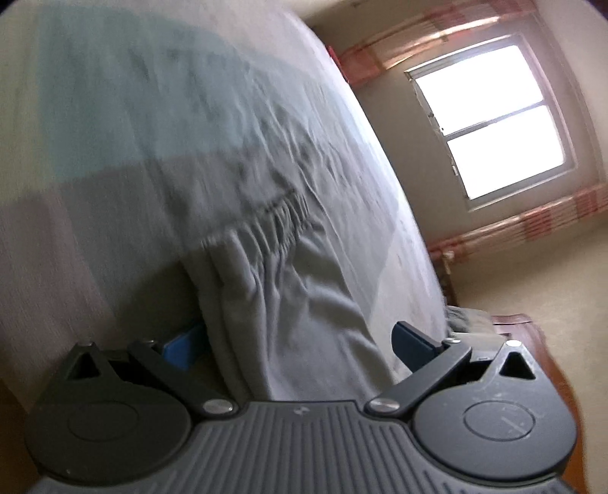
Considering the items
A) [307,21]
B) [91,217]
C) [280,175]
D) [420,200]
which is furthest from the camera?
[420,200]

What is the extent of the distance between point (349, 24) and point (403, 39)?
1.613 ft

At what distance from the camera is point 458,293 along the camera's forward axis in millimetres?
2412

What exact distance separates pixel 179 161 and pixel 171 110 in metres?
0.04

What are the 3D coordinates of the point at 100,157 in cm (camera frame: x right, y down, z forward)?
(-10.2, -5.0, 11.1)

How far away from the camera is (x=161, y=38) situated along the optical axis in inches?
6.53

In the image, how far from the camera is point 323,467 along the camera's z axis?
4.2 centimetres

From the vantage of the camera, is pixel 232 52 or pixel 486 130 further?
pixel 486 130

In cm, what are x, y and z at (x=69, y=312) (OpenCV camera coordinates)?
(-9.1, 2.2, 8.2)

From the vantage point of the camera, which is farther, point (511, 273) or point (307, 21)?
point (511, 273)

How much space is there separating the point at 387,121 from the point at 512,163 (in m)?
1.28

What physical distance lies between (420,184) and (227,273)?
2.53 m

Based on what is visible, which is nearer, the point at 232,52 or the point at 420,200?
the point at 232,52

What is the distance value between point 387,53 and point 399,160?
98.4 centimetres

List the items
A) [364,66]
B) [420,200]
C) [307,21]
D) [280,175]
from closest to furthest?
[280,175], [307,21], [364,66], [420,200]

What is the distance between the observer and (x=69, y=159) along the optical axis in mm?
95

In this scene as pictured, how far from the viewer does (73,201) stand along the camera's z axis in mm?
95

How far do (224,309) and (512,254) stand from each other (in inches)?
114.18

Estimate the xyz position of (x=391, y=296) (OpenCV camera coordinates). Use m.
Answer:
(0.154, 0.069, 0.463)

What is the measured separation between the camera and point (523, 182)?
6.532ft

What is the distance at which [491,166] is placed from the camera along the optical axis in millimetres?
2107

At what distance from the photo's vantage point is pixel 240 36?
29.8 cm

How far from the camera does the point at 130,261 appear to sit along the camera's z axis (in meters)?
0.12
